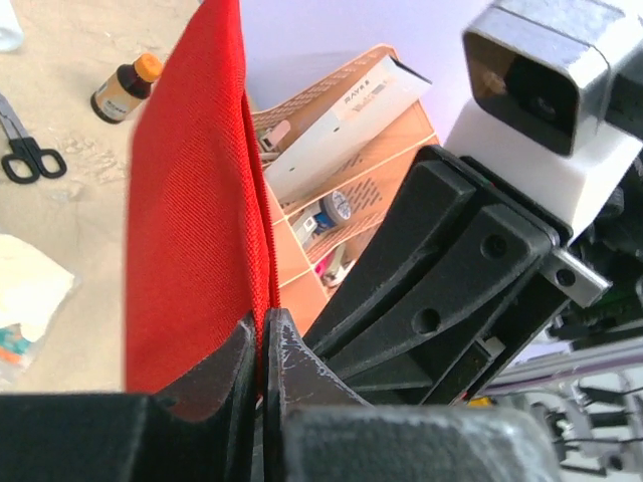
### Depth comparison between the spot at <392, 308> and the spot at <192, 394>: which is farther?
the spot at <392, 308>

### Depth comparison between the spot at <76, 246> and the spot at <386, 287>: which is farther?
the spot at <76, 246>

### Depth comparison between the spot at <534, 69> and the spot at <218, 99>: which is farther?
the spot at <218, 99>

